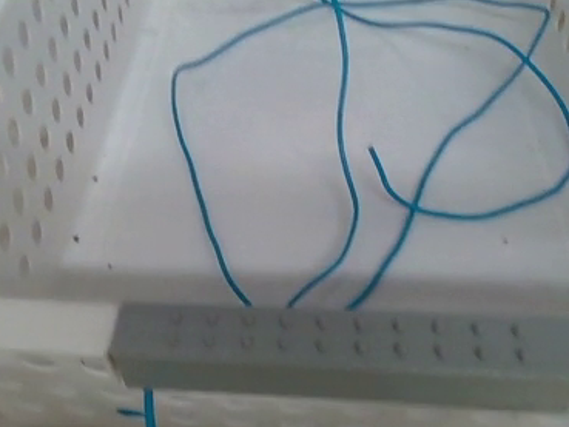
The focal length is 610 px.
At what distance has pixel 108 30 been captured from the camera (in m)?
0.269

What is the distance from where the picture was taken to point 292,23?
12.20 inches

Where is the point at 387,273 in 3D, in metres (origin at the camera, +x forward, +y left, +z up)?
(0.209, -0.034, -0.020)

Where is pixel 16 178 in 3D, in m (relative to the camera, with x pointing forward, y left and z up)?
(0.185, 0.085, 0.011)

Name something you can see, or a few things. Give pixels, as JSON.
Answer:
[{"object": "blue cable", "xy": [343, 99]}]

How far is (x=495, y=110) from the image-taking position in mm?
262

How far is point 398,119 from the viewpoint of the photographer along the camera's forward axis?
26.0 cm

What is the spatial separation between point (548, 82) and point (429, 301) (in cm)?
11.9

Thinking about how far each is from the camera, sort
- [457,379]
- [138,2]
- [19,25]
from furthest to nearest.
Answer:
1. [138,2]
2. [19,25]
3. [457,379]

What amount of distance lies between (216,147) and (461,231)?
10.2cm

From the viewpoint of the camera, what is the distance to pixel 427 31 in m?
0.300

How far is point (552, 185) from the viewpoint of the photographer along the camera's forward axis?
23.3 cm

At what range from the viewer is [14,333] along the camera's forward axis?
10.5 cm

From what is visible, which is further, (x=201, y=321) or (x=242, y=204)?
(x=242, y=204)

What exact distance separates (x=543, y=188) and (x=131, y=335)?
0.179 m

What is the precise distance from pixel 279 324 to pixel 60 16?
0.171 m

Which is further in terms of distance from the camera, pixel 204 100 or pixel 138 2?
pixel 138 2

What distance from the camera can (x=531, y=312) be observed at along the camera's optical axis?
19.8 cm
